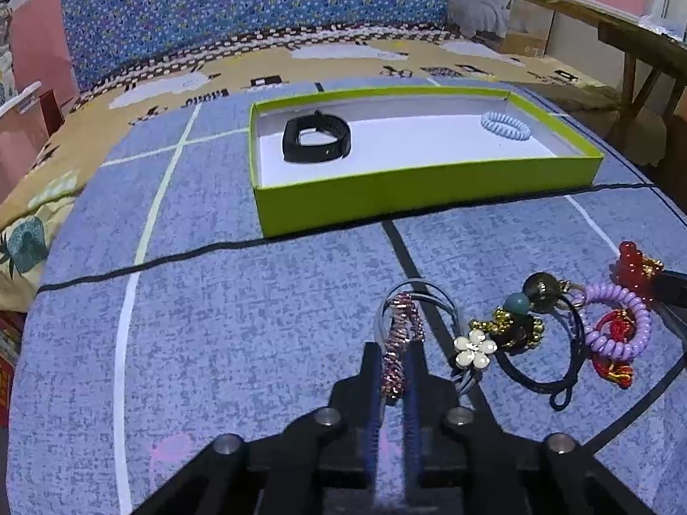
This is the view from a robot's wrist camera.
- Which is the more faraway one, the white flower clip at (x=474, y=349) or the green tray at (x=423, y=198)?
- The green tray.
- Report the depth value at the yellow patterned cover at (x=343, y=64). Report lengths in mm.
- Roughly 711 millimetres.
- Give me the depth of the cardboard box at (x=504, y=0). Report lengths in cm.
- Roughly 91.0 centimetres.
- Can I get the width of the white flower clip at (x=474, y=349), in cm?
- Roughly 1.6 centimetres.
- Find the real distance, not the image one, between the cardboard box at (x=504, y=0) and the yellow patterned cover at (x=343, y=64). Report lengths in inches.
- Roughly 31.1 inches.
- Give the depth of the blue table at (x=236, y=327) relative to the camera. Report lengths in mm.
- Roughly 140 millimetres.
